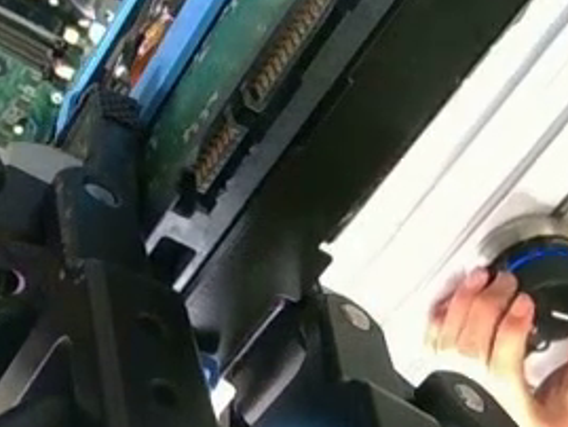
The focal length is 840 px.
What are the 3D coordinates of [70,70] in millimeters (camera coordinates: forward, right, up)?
(448, -116, 78)

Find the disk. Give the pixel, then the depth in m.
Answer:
(269, 15), 0.128 m

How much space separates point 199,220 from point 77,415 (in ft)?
0.171

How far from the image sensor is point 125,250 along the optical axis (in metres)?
0.106

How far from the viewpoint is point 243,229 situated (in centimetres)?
12.8

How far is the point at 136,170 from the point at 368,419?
0.058 m

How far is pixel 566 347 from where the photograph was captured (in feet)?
1.804

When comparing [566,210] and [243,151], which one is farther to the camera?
[566,210]

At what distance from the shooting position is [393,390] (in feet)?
0.390

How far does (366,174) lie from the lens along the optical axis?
126mm

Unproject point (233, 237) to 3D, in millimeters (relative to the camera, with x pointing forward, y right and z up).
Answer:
(128, -8, -4)

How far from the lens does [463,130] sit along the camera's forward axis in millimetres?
524

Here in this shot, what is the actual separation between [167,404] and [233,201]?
5.2 cm

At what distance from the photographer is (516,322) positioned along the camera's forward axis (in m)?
0.517

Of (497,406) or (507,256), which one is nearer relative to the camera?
(497,406)

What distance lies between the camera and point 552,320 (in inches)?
20.89

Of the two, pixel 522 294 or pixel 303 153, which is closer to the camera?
pixel 303 153
